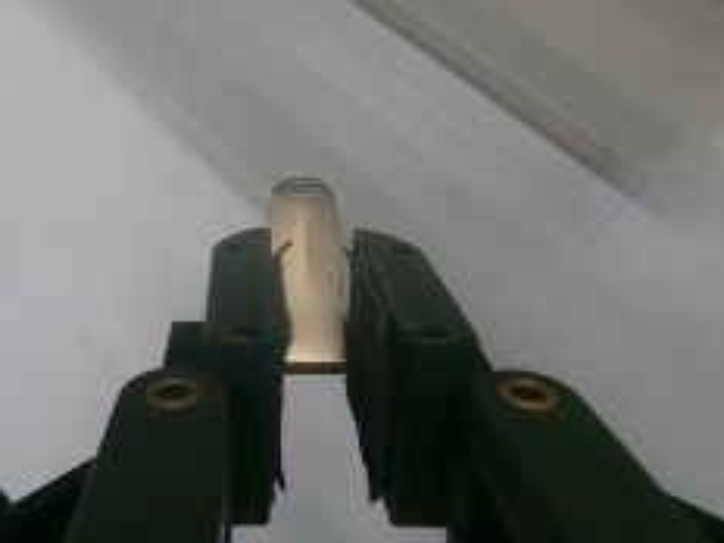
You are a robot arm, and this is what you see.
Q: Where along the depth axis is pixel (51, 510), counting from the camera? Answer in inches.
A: 2.4 inches
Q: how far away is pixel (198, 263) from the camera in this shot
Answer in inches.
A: 6.7 inches
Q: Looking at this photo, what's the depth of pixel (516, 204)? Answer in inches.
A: 7.1 inches
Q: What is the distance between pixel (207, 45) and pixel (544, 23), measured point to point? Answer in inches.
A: 3.8 inches
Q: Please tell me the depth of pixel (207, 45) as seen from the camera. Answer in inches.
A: 7.8 inches
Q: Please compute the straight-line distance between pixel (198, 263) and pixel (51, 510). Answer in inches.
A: 4.4 inches
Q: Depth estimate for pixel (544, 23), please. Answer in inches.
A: 8.0 inches
